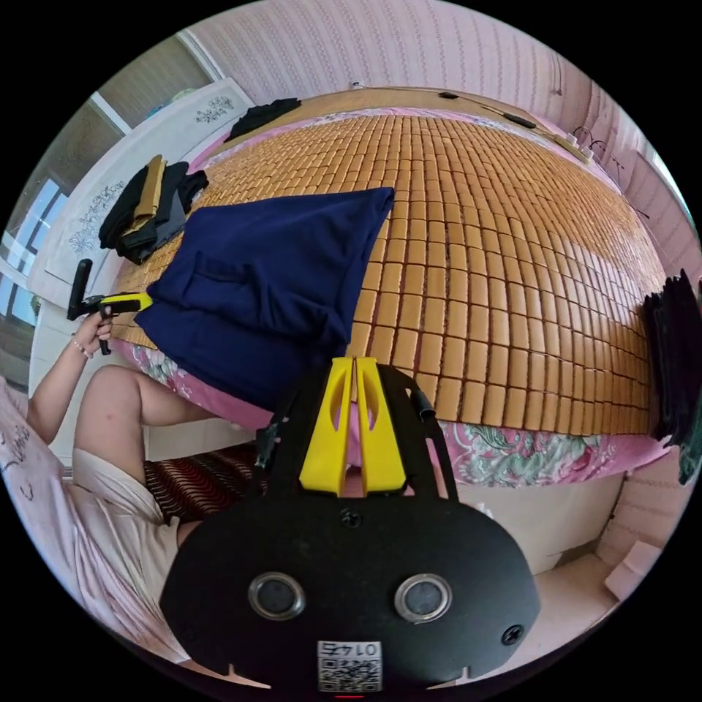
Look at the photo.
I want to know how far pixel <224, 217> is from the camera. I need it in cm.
Roughly 31.7 cm from the viewpoint.
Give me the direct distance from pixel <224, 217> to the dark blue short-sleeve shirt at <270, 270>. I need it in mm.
Close to 240 mm.
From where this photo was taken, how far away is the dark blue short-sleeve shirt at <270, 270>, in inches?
Maybe 10.0 in.
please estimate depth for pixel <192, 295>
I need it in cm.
Roughly 28.4 cm.
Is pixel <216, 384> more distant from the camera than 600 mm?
No.
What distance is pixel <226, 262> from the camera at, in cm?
28.3 cm, roughly.
